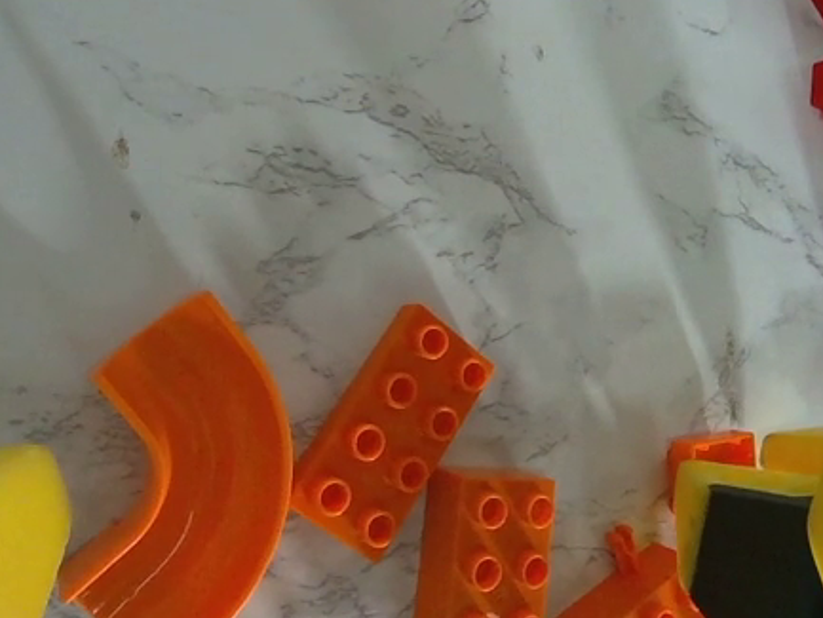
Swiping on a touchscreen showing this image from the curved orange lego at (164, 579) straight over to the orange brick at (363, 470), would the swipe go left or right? right
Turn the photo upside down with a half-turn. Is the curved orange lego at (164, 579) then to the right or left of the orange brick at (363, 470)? right
